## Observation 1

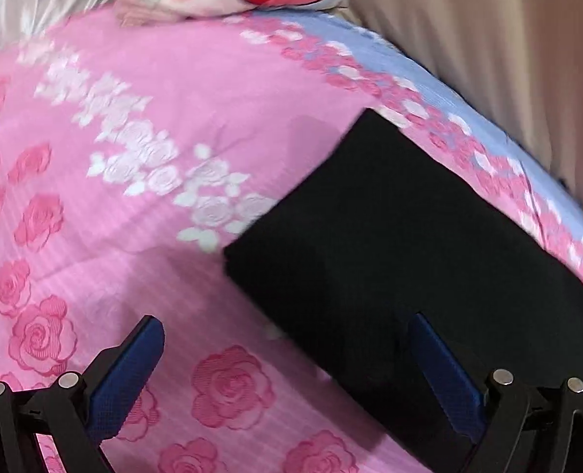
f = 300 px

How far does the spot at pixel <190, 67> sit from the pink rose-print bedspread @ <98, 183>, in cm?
Estimated: 15.6 centimeters.
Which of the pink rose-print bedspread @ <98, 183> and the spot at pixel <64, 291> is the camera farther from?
The pink rose-print bedspread @ <98, 183> is the more distant one.
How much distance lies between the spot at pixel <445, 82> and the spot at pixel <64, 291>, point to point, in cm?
Around 53.0 centimeters.
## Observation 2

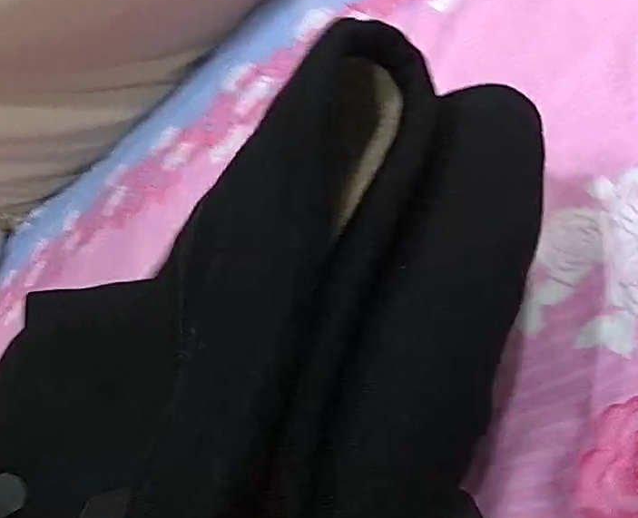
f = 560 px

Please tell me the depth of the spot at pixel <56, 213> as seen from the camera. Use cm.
Somewhere near 72.2 centimeters.
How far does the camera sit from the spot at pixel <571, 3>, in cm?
About 22.2 centimeters from the camera.
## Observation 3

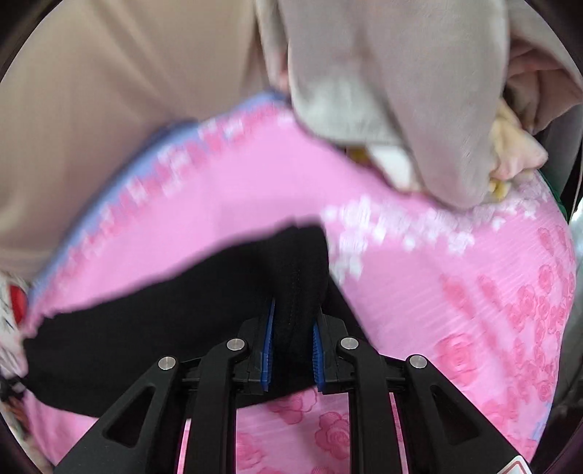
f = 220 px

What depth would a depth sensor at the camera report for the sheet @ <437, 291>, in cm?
Approximately 12.7 centimeters.
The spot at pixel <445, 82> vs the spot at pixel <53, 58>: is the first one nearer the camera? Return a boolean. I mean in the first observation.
False
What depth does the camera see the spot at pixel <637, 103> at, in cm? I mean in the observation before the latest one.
It's roughly 16.6 centimeters from the lens.
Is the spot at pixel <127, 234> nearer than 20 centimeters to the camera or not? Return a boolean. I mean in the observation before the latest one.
False
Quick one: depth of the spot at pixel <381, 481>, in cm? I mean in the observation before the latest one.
8.4 centimeters from the camera.
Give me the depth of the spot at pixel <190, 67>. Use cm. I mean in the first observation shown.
Roughly 23.9 centimeters from the viewpoint.
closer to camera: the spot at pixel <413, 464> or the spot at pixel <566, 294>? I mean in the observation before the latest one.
The spot at pixel <413, 464>, by the look of it.
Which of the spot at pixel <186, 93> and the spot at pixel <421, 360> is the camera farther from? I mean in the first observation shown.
I think the spot at pixel <186, 93>.
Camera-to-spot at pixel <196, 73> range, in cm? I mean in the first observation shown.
The spot at pixel <196, 73> sits about 23.6 centimeters away.
